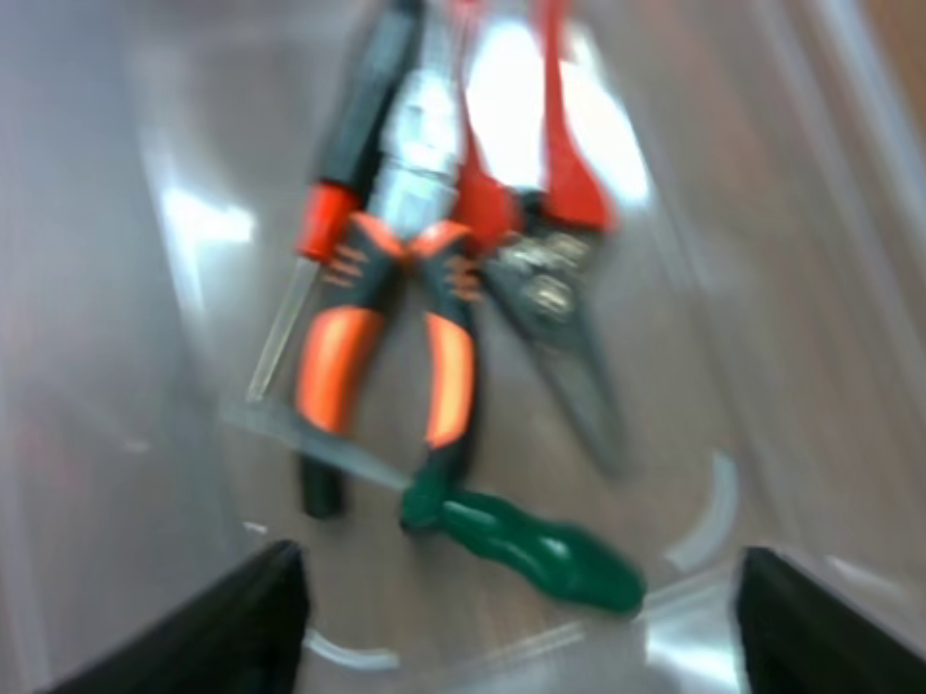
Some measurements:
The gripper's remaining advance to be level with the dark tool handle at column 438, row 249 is 10.6 centimeters.
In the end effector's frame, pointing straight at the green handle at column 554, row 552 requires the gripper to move down.
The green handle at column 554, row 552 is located 9.1 centimeters from the end effector's fingertips.
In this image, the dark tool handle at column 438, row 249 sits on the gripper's left.
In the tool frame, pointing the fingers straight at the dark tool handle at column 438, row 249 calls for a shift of 2.5 centimeters to the left and 2.0 centimeters up.
